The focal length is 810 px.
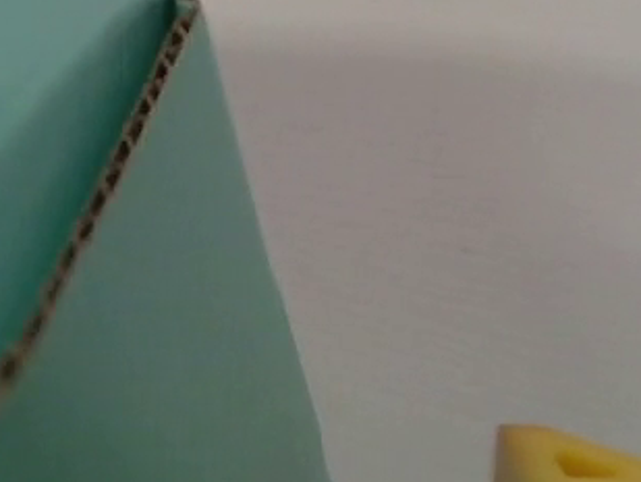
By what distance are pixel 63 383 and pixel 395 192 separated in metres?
0.166

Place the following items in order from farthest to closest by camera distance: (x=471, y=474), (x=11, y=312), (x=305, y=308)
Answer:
(x=305, y=308), (x=471, y=474), (x=11, y=312)

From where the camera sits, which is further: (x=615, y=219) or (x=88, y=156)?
(x=615, y=219)

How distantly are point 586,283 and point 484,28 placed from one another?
91mm

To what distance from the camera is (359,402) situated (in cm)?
19.9

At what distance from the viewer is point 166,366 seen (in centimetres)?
8.2

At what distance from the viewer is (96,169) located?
0.236ft

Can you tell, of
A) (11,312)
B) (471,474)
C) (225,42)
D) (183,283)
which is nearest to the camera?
(11,312)

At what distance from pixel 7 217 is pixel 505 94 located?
0.630 feet

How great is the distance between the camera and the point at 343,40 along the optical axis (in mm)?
256

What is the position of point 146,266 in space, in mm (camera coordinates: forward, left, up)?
(77, 16, -2)

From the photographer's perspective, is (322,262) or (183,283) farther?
(322,262)

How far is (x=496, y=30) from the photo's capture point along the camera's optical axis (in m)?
0.245

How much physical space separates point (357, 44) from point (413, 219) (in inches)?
2.65

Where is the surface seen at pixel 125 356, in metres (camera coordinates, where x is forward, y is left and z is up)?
(0.075, 0.017, -0.010)

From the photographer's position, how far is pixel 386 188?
22.6 centimetres

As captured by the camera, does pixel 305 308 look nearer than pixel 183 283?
No

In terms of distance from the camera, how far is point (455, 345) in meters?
0.201

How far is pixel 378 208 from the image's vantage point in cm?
22.3

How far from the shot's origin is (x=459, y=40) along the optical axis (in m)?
0.247

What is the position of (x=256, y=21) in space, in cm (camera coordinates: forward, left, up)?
(26.8, 2.2, 7.4)

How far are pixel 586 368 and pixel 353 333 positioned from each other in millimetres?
57

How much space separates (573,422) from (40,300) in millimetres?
149
